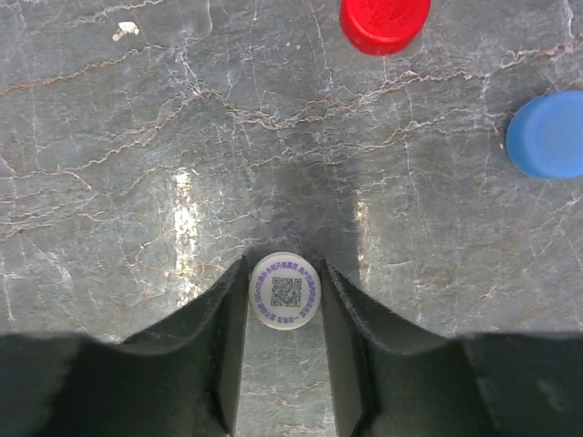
Which way would a fan aimed from the red cap at (384, 20) at the white cap at (287, 293) push the air, left or right as seen by the camera? Format: JSON
=> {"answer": "left"}
Which way does the white cap at (287, 293) slide in the picture if it's pulled away from the red cap at (384, 20), left or right? Format: JSON
=> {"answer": "left"}
If the image were mistakenly rotated 180 degrees, which side of centre would the blue cap at (550, 135) land on, left or right? Format: JSON
=> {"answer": "left"}
After mirroring the image left-to-right, on which side of the gripper, right or left, would the blue cap at (550, 135) sit? Format: JSON
=> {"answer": "left"}
